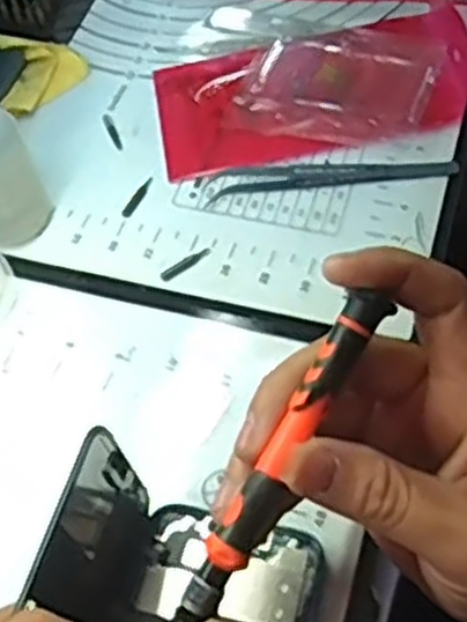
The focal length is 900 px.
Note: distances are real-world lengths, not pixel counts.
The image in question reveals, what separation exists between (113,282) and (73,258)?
2.8 cm

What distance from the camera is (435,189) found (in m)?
0.44

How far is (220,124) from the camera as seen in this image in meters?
0.47

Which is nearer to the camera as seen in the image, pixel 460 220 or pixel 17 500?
pixel 17 500

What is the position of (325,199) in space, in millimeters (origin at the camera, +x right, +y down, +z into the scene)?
(46, -56, 444)

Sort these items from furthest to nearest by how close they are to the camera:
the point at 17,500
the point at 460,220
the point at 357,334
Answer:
1. the point at 460,220
2. the point at 17,500
3. the point at 357,334

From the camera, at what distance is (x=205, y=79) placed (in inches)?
19.55

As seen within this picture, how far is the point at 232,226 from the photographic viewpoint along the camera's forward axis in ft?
1.46

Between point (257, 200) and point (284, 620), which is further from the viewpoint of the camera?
point (257, 200)

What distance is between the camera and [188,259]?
43.5 centimetres

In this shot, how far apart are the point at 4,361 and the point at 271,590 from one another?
161 mm

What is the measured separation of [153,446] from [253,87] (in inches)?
8.13

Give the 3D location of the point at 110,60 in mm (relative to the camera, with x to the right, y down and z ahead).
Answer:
(-73, -148, 519)

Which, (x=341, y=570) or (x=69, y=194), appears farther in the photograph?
(x=69, y=194)

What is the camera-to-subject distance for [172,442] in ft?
1.26

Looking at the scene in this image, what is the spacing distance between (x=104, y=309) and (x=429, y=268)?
0.600ft

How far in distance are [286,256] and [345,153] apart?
6.7 centimetres

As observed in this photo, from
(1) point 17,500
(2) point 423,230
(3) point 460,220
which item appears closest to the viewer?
(1) point 17,500

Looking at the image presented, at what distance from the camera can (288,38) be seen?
0.50m

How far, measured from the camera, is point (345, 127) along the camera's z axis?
45.9cm

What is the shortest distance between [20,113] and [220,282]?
16.3 cm

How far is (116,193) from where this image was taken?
1.518ft

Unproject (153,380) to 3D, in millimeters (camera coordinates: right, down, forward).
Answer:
(-35, 30, 404)
